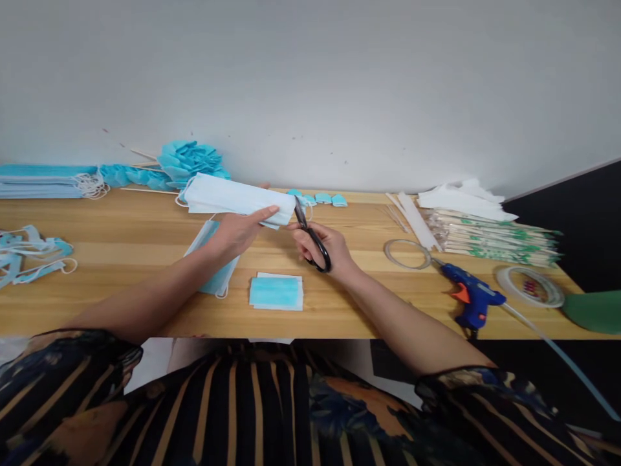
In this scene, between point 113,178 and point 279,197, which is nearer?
point 279,197

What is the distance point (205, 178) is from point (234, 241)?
134 millimetres

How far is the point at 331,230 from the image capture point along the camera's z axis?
0.313 m

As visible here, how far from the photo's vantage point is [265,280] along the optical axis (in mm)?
322

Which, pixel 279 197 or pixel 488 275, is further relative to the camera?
pixel 488 275

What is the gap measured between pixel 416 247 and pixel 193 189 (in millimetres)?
435

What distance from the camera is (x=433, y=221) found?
501mm

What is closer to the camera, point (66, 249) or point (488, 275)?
point (66, 249)

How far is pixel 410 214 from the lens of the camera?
513mm

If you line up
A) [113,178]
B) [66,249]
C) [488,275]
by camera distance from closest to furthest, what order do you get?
[66,249] → [113,178] → [488,275]

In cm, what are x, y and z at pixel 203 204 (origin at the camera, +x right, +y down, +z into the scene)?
(-16.1, -5.6, 27.9)

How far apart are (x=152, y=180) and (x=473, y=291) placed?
65.1 centimetres

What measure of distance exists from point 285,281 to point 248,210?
16.1 cm

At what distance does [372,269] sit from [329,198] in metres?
0.226

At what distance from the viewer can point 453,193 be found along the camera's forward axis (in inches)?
21.71

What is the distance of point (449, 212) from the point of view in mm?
517

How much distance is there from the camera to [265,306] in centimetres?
30.1

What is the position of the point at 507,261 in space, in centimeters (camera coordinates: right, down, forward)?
(37.3, 7.4, 48.2)

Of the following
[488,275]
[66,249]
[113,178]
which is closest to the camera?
[66,249]

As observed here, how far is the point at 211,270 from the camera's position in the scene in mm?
263

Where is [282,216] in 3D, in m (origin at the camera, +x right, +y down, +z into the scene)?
(-0.043, -0.032, 0.300)

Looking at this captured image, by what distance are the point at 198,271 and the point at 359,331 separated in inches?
10.32

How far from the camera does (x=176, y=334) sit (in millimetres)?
248
